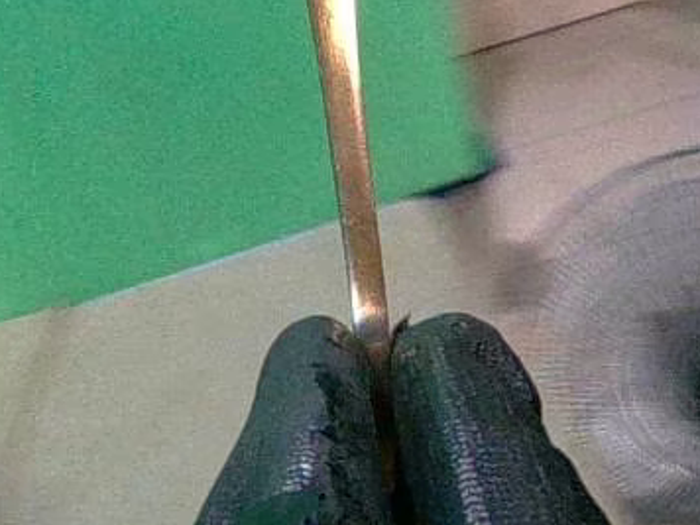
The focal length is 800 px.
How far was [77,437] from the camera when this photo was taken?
360 mm

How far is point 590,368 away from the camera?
78.6cm

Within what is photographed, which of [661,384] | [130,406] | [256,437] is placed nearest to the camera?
[256,437]

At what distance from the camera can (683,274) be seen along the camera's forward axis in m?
0.785

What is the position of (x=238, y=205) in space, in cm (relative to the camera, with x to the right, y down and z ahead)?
(-6.3, -3.2, 45.2)

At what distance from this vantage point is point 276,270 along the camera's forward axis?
1.435ft

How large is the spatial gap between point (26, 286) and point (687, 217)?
60.5 centimetres

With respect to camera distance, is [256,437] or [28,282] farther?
[28,282]

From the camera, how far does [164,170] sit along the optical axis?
435 mm

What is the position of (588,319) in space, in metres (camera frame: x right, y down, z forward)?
(0.234, 0.056, 0.791)

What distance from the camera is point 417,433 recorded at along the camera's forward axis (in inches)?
2.97

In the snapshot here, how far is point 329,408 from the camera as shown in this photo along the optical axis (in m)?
0.075

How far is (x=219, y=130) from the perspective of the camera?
43.0 cm

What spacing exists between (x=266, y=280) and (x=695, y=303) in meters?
0.513

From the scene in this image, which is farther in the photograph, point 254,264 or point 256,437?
point 254,264

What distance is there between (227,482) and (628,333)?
0.767 meters

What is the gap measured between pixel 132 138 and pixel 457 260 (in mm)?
183

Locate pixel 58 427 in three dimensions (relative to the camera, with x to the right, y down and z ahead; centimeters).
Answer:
(-13.7, 7.7, 37.0)

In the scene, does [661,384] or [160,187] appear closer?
[160,187]

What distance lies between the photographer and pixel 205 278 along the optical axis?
45.1 centimetres

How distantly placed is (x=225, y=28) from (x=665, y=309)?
55.2 cm

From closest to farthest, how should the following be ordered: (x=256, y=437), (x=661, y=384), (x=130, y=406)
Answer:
(x=256, y=437) < (x=130, y=406) < (x=661, y=384)

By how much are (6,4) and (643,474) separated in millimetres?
684
